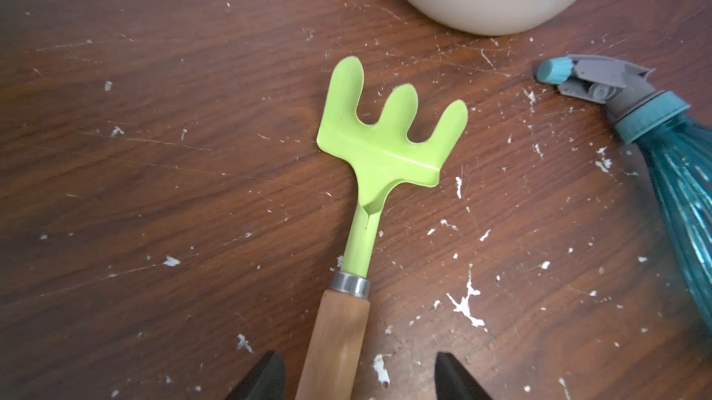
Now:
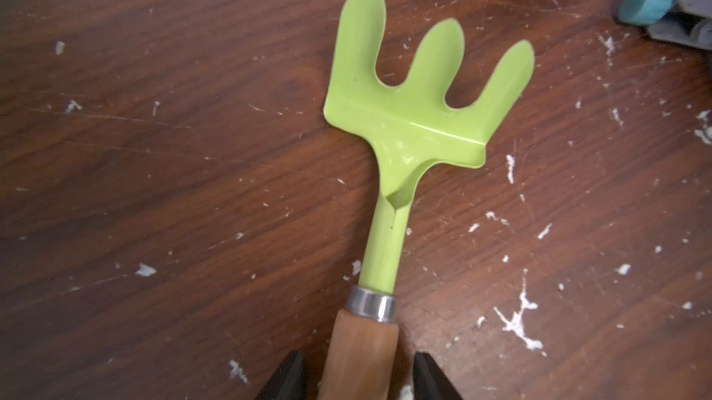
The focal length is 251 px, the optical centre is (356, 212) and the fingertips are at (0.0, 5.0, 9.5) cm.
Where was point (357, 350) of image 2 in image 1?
[337, 316]
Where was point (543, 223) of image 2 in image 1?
[484, 229]
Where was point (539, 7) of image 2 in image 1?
[479, 68]
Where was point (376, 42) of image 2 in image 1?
[357, 94]
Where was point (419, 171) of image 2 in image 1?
[388, 188]
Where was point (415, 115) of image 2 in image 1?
[385, 146]
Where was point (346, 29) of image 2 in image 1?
[335, 85]
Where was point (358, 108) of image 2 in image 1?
[343, 138]
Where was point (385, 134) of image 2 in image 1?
[363, 159]
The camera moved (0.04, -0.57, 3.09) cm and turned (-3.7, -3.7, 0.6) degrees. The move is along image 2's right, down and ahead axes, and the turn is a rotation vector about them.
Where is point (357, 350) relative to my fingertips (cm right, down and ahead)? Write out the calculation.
Match in image 1: (337, 316)
Lens distortion: small
Without the rotation = (337, 316) rotated by (3.7, 3.7, -0.6) degrees = (354, 297)
Shift in y = 297 - 350 = -53 px
Pixels from centre = 297 - 212 = 85 px
Depth = (focal length * move down - pixels from centre * move ahead) / shift = (251 * (-0.57) - 85 * 3.09) / (-53) = (-143.07 - 262.65) / (-53) = -405.72 / (-53) = 7.7 cm
Right of the camera ≈ 0.0 cm
Down from the camera ≈ 3.9 cm
From the fingertips = (right, down, depth) - fingertips = (0.0, 3.9, 7.7) - (0.0, 5.0, 9.5) = (0.0, -1.1, -1.8) cm
Would closing now pinch that exact spot? no
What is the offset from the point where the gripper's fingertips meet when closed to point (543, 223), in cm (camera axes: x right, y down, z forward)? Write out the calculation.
Match in image 1: (484, 229)
Lens distortion: small
Without the rotation = (484, 229) rotated by (3.7, 3.7, -0.6) degrees = (505, 212)
Shift in x = 505 - 543 = -38 px
Pixels from centre = 505 - 356 = 149 px
Depth = (focal length * move right - pixels from centre * move ahead) / shift = (251 * 0.04 - 149 * 3.09) / (-38) = (10.04 - 460.41) / (-38) = -450.37 / (-38) = 11.9 cm
Right of the camera = (x - centre x) * depth / focal length = (543 - 356) * 11.9 / 251 = 8.9 cm
Down from the camera = (y - centre y) * depth / focal length = (223 - 212) * 11.9 / 251 = 0.5 cm
From the fingertips = (right, down, depth) - fingertips = (8.9, 0.5, 11.9) - (0.0, 5.0, 9.5) = (8.9, -4.5, 2.4) cm
Would closing now pinch that exact spot? no
